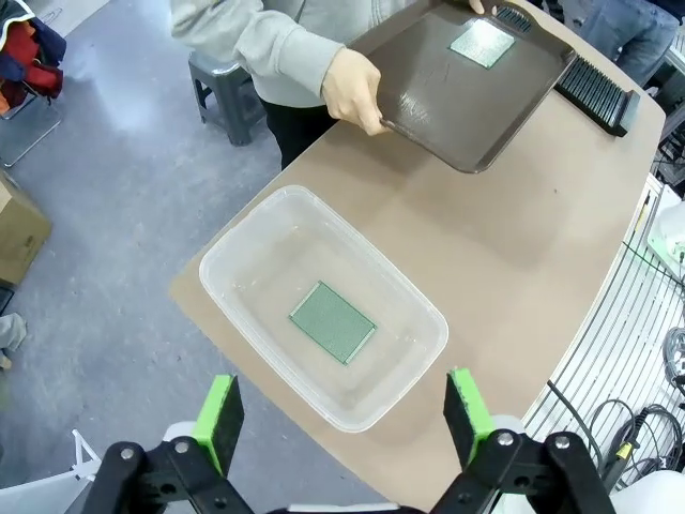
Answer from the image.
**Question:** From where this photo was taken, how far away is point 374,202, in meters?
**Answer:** 0.663

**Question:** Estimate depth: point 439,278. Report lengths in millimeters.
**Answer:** 626

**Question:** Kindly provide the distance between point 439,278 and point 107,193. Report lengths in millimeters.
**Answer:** 1687

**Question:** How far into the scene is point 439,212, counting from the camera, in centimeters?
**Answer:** 66.0

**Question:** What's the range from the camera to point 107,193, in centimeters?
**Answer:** 162.4

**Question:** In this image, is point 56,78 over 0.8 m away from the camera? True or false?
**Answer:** true

